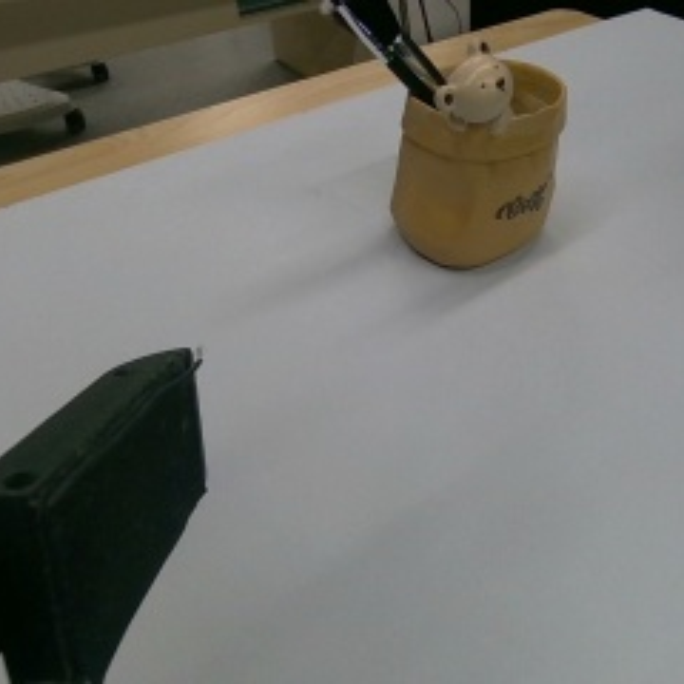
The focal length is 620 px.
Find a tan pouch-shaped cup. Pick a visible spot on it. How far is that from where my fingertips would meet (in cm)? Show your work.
Where the fingertips would meet: pixel (458, 381), depth ≈ 11.4 cm
Tan pouch-shaped cup: pixel (474, 189), depth ≈ 28.4 cm
Ahead = object depth − fingertip depth = 28.4 − 11.4 = 17.0 cm
Right of the fingertips ≈ 2.2 cm
Down from the fingertips ≈ -7.7 cm
Total distance = √(ahead² + right² + down²) = √(17.0² + 2.2² + (-7.7)²) = 18.8 cm
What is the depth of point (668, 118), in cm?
44.4
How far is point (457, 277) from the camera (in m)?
0.313
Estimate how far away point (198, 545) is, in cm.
20.9
